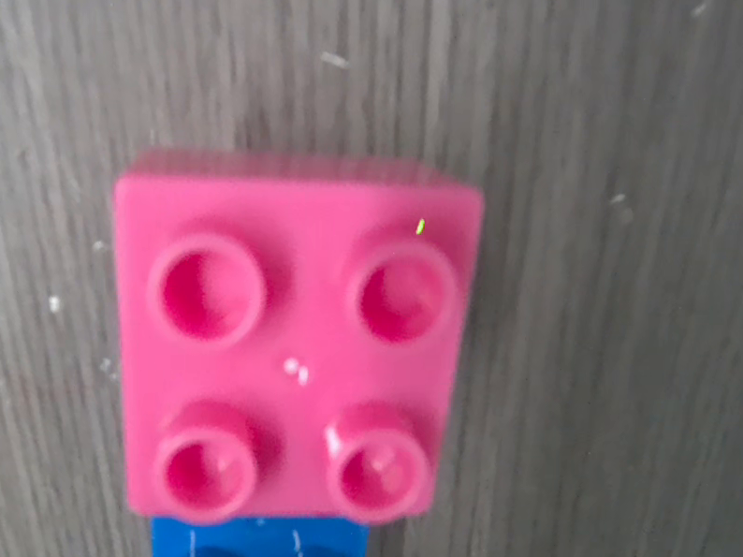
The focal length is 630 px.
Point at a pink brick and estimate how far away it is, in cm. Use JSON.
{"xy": [296, 271], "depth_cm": 5.5}
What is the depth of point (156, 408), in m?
0.060
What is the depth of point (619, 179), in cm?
9.2
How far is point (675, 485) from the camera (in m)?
0.114
